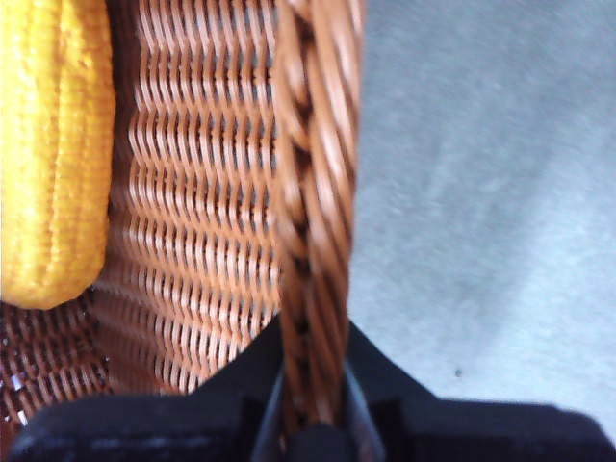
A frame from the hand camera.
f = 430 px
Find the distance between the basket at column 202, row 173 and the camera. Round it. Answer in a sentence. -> Measured from the camera, the basket at column 202, row 173 is 18 cm away.
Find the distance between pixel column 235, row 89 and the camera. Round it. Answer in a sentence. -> Measured from the camera, pixel column 235, row 89 is 16 cm away.
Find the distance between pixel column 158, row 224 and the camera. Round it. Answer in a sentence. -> Measured from the camera, pixel column 158, row 224 is 19 cm away.
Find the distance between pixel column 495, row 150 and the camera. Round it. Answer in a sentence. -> Measured from the camera, pixel column 495, row 150 is 22 cm away.
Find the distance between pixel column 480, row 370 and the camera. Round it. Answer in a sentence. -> Measured from the camera, pixel column 480, row 370 is 24 cm away.
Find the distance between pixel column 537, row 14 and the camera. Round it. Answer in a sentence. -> Measured from the camera, pixel column 537, row 14 is 20 cm away.
